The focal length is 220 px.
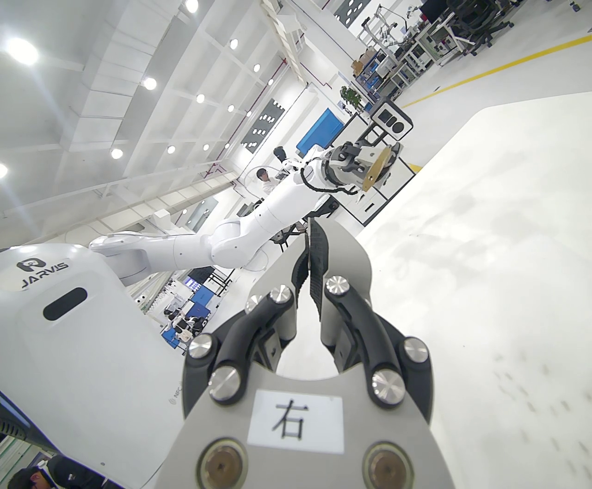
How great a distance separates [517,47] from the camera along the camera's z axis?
2.26 metres

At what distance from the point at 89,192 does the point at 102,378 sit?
16.789 feet

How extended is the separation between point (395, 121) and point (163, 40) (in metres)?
4.45

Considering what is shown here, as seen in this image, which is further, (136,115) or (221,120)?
(221,120)

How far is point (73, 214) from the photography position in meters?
3.72

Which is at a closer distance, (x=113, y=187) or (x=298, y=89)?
(x=113, y=187)

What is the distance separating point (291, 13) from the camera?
4.89 m

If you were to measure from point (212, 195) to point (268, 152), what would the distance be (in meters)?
2.06

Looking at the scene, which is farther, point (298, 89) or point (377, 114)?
point (298, 89)

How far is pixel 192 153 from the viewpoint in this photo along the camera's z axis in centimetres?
572.8

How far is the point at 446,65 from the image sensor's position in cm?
427.5

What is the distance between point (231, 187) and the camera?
20.670 feet

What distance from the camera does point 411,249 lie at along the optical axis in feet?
1.42

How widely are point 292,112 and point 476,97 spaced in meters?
4.87

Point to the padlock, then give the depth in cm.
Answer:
(375, 169), 26.7 cm

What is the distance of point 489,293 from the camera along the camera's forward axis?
0.25 m

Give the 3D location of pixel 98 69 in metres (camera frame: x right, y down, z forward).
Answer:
(-2.720, -2.150, 2.570)

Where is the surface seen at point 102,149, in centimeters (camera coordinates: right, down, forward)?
(-343.1, -139.9, 347.6)
